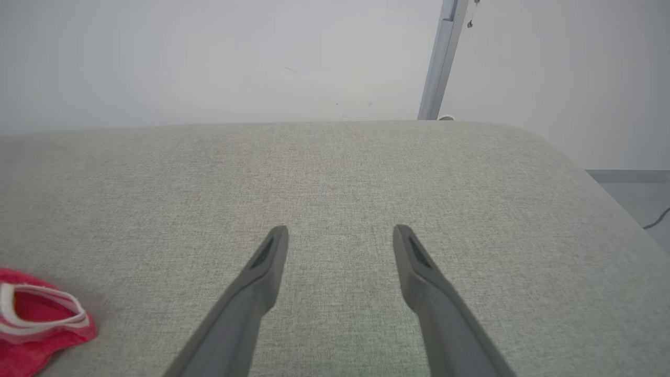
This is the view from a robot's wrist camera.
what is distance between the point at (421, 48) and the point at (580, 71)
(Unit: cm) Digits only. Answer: 37.1
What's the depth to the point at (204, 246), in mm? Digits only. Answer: 193
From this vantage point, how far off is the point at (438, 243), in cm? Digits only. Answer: 20.3
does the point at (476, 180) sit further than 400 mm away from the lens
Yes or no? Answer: no
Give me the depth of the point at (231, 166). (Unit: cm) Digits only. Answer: 26.7
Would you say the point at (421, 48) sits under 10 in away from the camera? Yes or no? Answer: no
